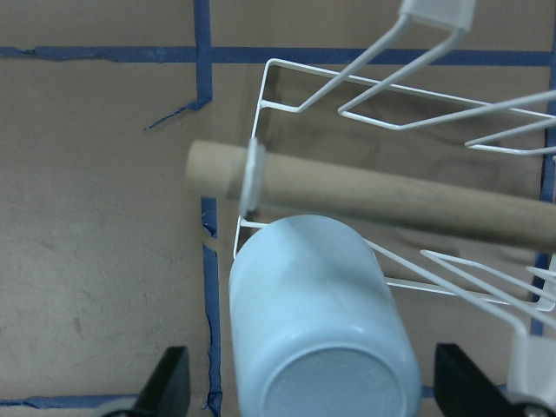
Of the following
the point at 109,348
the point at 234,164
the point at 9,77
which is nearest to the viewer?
the point at 234,164

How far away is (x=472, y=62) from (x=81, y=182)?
27.2 centimetres

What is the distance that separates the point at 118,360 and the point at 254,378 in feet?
0.676

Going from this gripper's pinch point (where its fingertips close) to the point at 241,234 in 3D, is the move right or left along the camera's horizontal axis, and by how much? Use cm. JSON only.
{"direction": "left", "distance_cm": 3.9}

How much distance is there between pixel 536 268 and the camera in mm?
287

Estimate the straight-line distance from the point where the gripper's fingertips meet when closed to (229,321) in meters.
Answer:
0.135

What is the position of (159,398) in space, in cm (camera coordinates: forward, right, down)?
(10.8, -3.3, 5.2)

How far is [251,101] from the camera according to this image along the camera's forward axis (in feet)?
0.864

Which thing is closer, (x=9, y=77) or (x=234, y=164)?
(x=234, y=164)

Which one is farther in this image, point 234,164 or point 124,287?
point 124,287

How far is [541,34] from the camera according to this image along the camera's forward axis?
0.266m

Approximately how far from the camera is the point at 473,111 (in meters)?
0.269

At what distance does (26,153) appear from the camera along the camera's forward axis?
10.31 inches

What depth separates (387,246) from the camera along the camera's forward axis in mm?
281

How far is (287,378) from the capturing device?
117 millimetres

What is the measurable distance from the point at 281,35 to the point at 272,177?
0.638ft

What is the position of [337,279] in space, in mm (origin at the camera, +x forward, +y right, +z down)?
(135, 18, 25)

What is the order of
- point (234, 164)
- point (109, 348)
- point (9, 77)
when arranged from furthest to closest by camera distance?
point (109, 348) > point (9, 77) > point (234, 164)

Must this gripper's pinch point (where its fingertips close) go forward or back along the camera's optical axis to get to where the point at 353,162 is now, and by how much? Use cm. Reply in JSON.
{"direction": "forward", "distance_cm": 11.2}

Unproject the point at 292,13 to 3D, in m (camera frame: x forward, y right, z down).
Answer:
(0.257, 0.006, -0.124)

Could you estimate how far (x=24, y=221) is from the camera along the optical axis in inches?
10.54

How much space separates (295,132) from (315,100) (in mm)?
24

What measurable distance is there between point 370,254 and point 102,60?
208 millimetres

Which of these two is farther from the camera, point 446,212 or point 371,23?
point 371,23

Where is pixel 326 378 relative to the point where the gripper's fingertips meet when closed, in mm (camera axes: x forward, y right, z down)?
(-42, 2, -10)

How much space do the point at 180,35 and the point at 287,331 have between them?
0.696ft

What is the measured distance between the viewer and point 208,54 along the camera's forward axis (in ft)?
0.848
